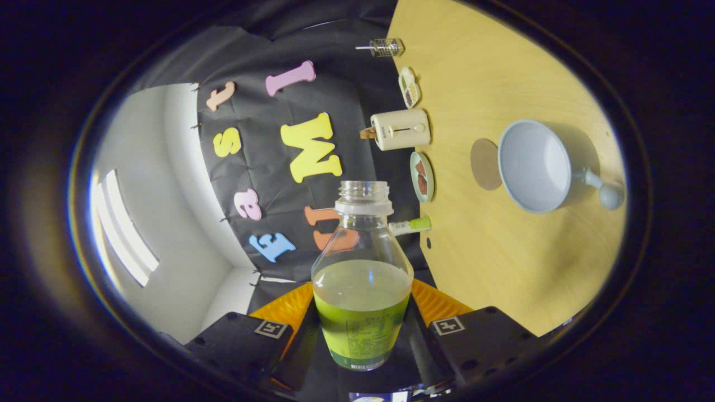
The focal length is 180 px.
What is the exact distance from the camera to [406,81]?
487 mm

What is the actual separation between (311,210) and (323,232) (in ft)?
0.550

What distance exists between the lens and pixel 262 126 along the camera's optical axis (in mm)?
773

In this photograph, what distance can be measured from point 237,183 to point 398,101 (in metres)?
1.063

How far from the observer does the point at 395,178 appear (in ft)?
2.758

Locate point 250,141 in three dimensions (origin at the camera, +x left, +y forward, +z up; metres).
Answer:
(0.635, 0.812, 0.411)

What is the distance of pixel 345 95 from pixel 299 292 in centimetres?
85.5

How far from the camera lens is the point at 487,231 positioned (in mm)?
303

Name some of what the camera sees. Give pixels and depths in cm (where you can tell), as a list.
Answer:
- green-tipped tube (411, 225)
- divided dish (409, 87): 48.4 cm
- wire holder (385, 48)
- pale blue cup (536, 167)
- wooden table (503, 268): 22.7 cm
- cream toaster (401, 129): 45.8 cm

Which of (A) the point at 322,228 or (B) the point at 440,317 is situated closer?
(B) the point at 440,317

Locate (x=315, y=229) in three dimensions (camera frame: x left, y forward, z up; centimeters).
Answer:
(27.4, 102.2, -16.8)

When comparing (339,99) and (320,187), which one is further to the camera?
(320,187)

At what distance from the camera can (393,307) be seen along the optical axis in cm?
8.8

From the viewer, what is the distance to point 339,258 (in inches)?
3.70

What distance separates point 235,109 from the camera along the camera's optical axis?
721mm

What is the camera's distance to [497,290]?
0.228m

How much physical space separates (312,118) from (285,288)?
131.7 centimetres

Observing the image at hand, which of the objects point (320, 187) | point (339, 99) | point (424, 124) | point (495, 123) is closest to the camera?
point (495, 123)
